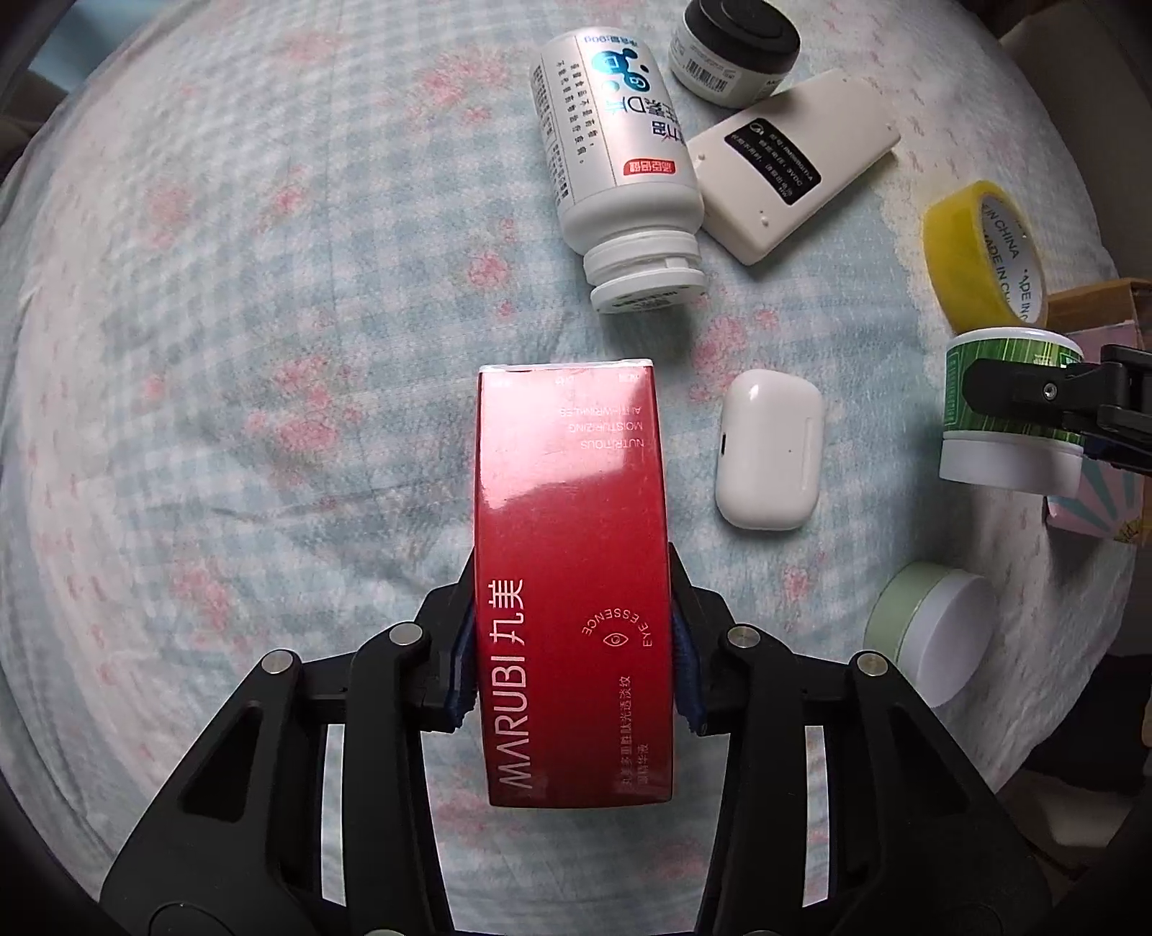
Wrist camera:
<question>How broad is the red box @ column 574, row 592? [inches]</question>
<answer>around 1.5 inches</answer>
